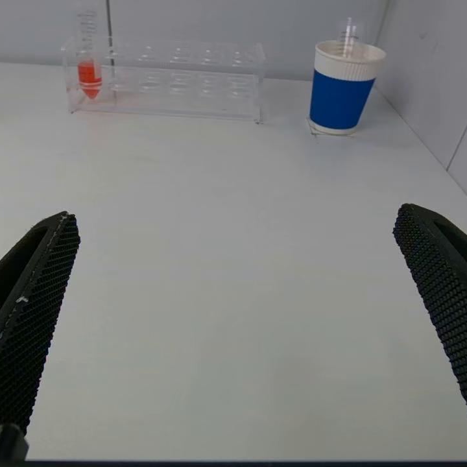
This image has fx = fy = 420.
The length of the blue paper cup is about ninety millimetres.
